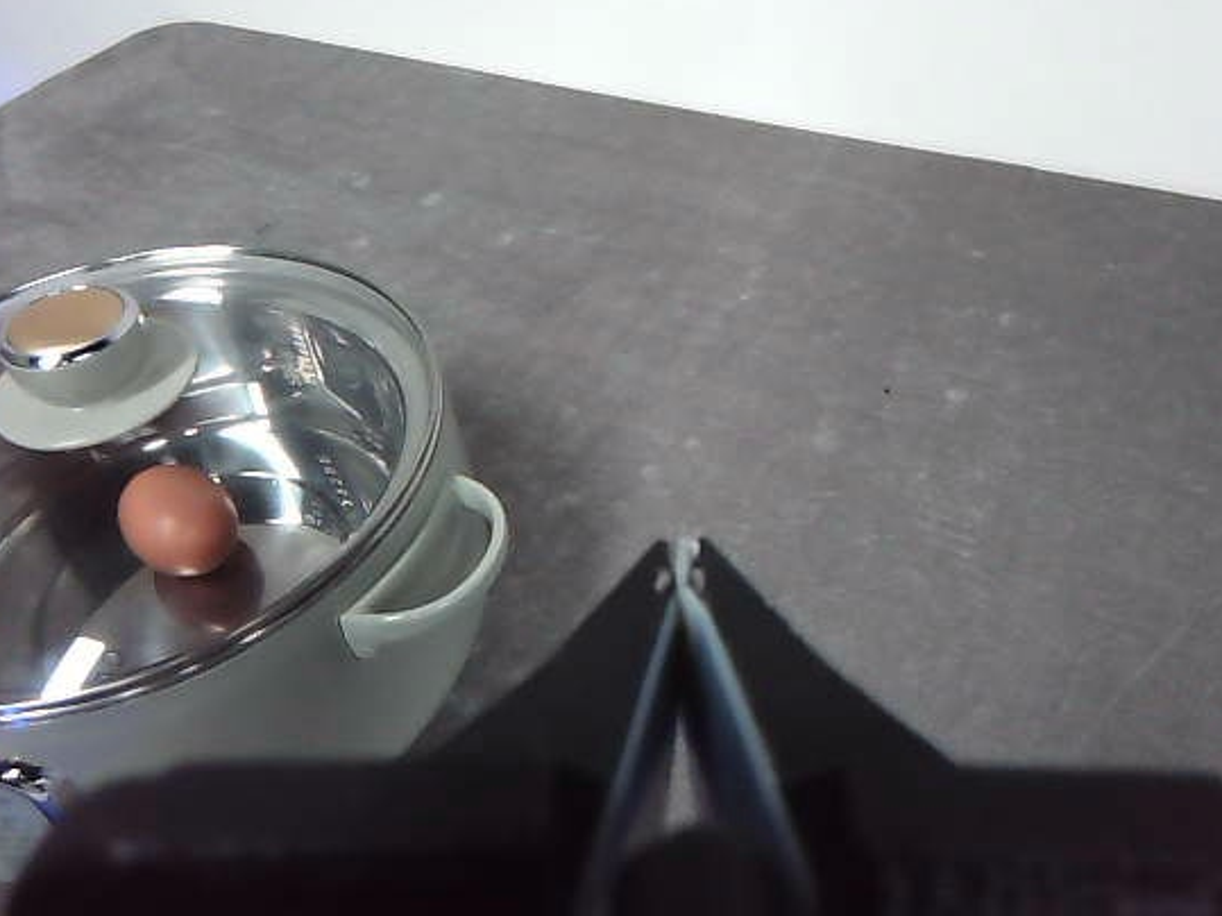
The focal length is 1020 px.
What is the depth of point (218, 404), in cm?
49.1
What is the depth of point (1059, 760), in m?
0.433
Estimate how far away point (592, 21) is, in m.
0.863
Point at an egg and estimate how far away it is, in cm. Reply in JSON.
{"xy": [177, 518], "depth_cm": 42.1}
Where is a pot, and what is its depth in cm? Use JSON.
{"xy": [259, 370], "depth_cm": 48.7}
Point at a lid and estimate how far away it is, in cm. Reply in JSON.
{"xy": [304, 404], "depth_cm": 49.3}
